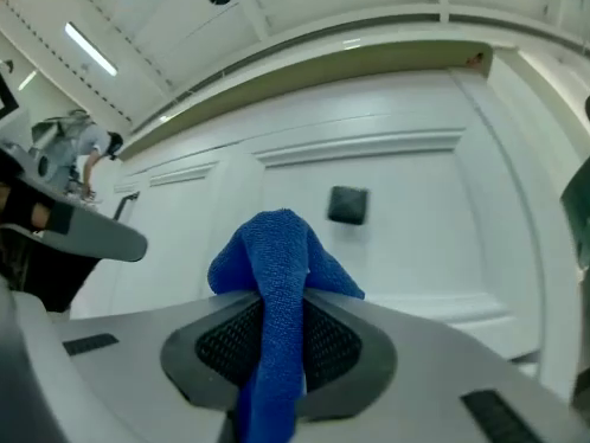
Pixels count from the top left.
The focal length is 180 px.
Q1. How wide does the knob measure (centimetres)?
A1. ~2.9 cm

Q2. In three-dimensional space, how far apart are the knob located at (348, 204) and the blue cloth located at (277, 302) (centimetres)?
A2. ~8.5 cm

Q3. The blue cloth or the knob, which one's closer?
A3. The blue cloth

